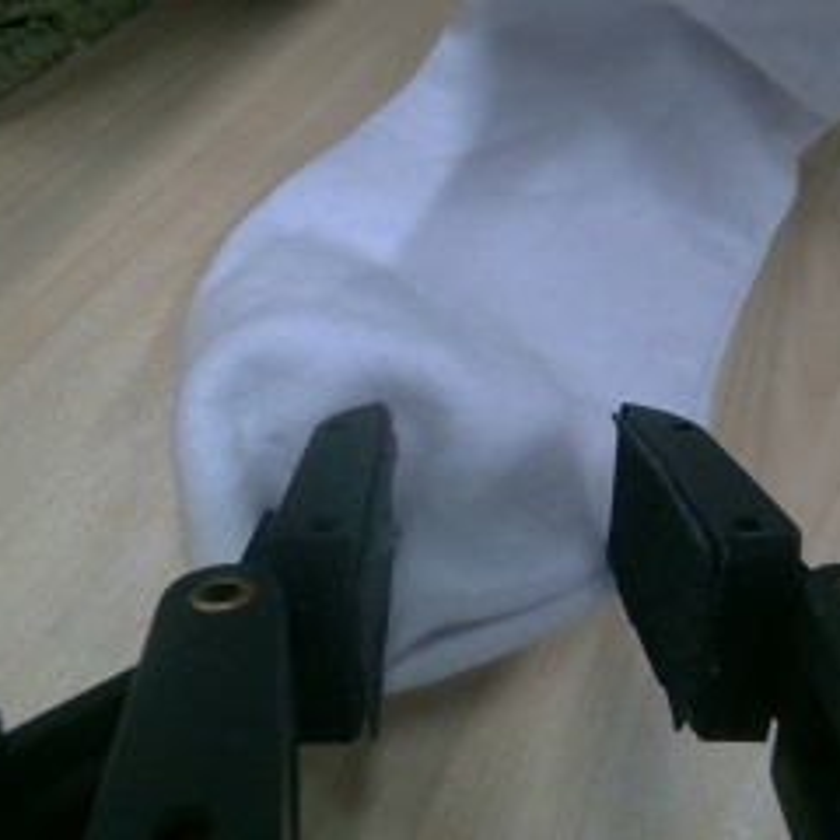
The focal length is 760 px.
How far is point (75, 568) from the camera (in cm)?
10.0
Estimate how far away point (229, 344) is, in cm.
10.2
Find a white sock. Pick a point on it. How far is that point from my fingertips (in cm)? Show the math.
Where the fingertips would meet: pixel (496, 470), depth ≈ 11.4 cm
White sock: pixel (488, 274), depth ≈ 12.9 cm
Ahead = object depth − fingertip depth = 12.9 − 11.4 = 1.5 cm
Right of the fingertips ≈ 0.0 cm
Down from the fingertips ≈ -3.2 cm
Distance = √(ahead² + right² + down²) = √(1.5² + 0.0² + (-3.2)²) = 3.5 cm
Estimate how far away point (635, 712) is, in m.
0.110
